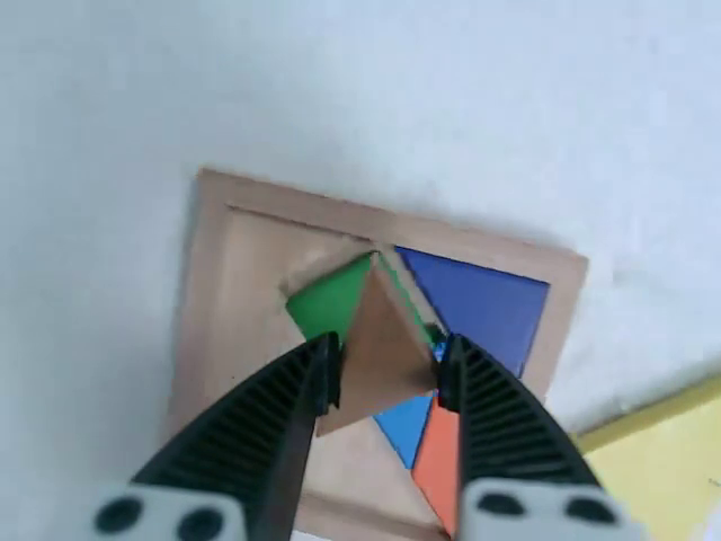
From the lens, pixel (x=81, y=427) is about 7.8 inches away.
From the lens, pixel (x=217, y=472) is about 3.3 inches away.
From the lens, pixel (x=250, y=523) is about 3.0 inches away.
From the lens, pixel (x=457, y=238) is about 6.4 inches away.
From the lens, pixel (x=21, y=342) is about 7.5 inches away.
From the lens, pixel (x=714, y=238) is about 6.2 inches away.
